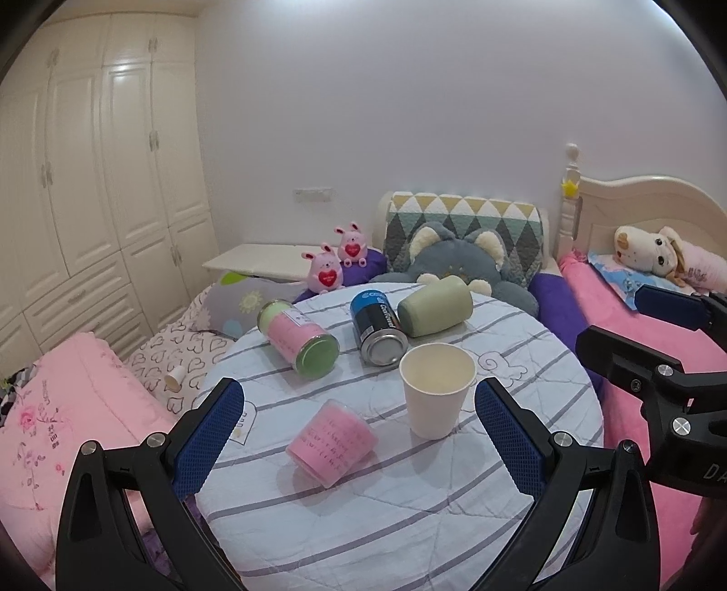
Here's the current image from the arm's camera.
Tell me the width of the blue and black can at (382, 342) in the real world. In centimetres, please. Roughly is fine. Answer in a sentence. Width-wise, the blue and black can at (382, 342) comes in at 6cm.
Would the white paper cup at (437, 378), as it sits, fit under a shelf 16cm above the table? Yep
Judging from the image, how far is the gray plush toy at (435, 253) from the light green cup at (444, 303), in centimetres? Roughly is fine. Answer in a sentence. The vector from the gray plush toy at (435, 253) to the light green cup at (444, 303) has a length of 62cm.
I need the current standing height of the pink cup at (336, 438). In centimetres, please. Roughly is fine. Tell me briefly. The pink cup at (336, 438) stands 6cm high.
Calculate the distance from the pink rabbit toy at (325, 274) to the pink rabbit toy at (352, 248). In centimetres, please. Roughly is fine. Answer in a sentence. The estimated distance from the pink rabbit toy at (352, 248) to the pink rabbit toy at (325, 274) is 24cm.
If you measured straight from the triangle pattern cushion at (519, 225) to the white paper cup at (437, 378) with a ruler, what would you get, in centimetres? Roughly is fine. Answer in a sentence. Measured point to point, the triangle pattern cushion at (519, 225) and the white paper cup at (437, 378) are 95cm apart.
